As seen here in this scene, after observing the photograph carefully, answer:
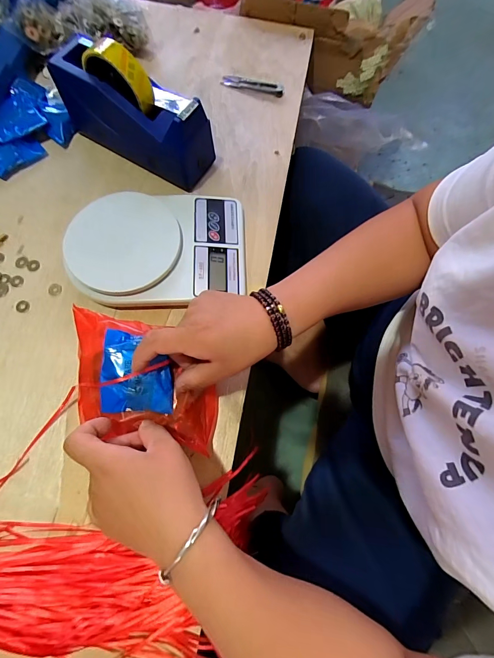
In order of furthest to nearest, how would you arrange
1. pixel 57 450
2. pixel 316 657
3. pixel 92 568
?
pixel 57 450
pixel 92 568
pixel 316 657

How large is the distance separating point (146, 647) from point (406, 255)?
0.433 metres

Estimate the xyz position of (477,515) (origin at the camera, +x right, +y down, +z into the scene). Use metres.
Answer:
(0.144, 0.117, 0.209)

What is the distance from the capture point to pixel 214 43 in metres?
0.552

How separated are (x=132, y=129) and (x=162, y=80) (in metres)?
0.191

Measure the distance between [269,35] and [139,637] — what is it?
82.9 centimetres

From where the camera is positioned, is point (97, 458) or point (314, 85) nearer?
point (97, 458)

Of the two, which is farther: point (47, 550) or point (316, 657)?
point (47, 550)

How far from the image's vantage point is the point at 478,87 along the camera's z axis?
1.142m

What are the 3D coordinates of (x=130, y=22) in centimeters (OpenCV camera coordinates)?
(-17.5, -46.2, 50.5)

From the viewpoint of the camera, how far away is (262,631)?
0.227 meters

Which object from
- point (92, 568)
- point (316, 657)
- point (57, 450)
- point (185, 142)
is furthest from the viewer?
point (185, 142)

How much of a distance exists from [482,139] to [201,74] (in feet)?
3.186

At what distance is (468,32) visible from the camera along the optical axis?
1238 mm

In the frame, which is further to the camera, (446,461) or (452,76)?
(452,76)

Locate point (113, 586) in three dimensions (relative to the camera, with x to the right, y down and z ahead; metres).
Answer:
(-0.124, 0.238, 0.310)

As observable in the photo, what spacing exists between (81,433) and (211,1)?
3.861 feet

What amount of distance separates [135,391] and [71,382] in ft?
0.379

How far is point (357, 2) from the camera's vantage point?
0.670 metres

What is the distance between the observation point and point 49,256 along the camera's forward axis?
0.429 meters

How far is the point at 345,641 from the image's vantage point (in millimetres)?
232

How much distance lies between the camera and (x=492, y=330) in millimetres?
224

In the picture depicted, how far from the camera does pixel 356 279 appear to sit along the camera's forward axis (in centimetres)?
33.2
